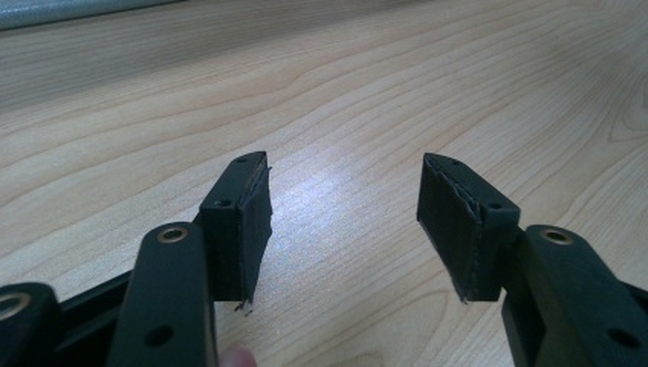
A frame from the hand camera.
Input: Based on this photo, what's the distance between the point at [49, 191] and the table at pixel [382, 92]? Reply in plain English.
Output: It comes to 159 mm.
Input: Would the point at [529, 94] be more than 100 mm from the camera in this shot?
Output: Yes.
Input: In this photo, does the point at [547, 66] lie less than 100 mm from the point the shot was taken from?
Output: No.
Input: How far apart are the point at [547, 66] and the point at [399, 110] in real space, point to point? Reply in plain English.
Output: My estimate is 151 mm.
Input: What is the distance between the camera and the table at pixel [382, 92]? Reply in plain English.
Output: Looks like 188 mm.
